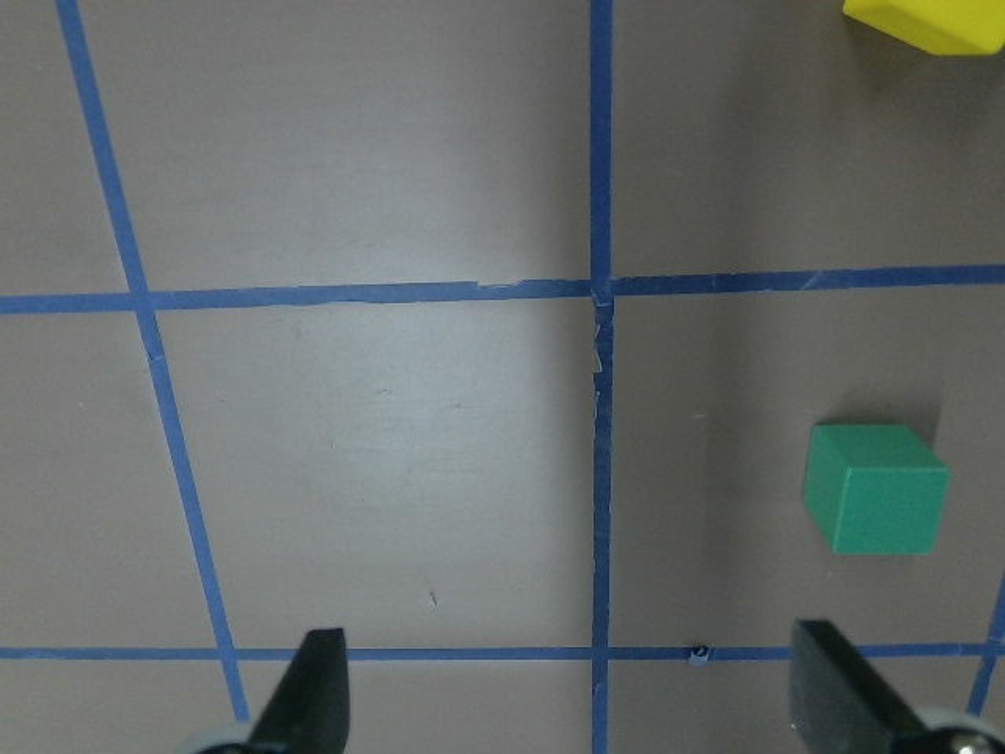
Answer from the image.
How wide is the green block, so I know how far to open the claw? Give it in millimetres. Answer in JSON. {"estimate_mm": 68}
